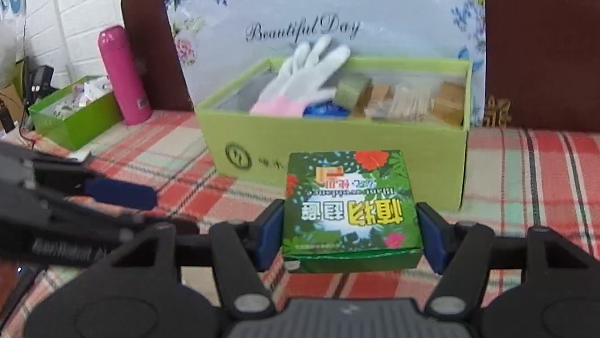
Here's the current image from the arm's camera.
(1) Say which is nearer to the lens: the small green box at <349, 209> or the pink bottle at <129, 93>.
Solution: the small green box
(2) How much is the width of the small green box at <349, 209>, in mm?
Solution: about 53 millimetres
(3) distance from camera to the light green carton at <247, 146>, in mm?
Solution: about 328 millimetres
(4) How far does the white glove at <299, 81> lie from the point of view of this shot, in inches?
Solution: about 14.5 inches
